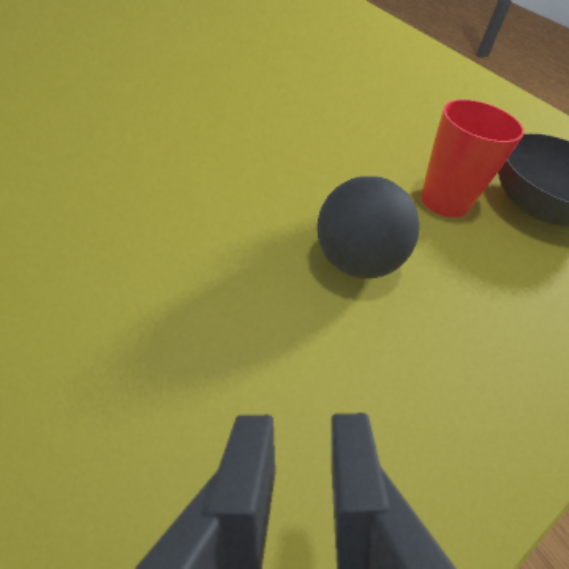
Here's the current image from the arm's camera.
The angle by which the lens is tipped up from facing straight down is 40 degrees.
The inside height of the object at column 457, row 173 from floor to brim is 69mm.
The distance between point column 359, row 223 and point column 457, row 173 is 120mm.
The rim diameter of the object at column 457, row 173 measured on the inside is 58mm.
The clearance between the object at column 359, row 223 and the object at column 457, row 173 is 61mm.
